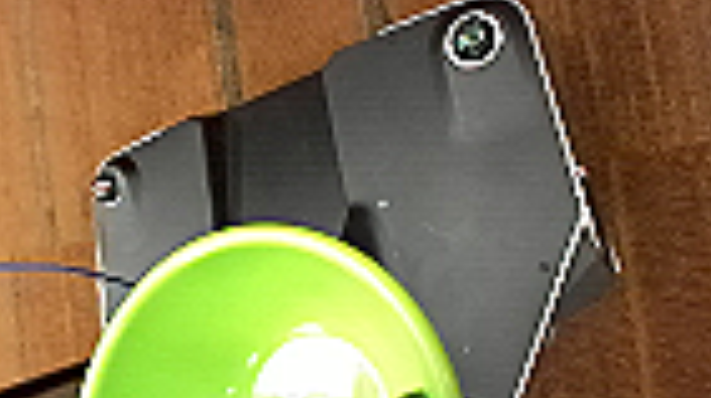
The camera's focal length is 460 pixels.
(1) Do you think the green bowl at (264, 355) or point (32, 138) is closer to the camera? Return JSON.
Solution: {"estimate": "green bowl at (264, 355)"}
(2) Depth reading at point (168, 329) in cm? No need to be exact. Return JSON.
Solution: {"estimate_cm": 14}
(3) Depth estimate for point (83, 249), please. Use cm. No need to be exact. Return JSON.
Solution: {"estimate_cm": 111}
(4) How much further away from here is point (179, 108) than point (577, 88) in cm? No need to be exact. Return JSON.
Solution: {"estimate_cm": 32}
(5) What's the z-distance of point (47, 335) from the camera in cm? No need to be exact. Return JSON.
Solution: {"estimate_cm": 119}
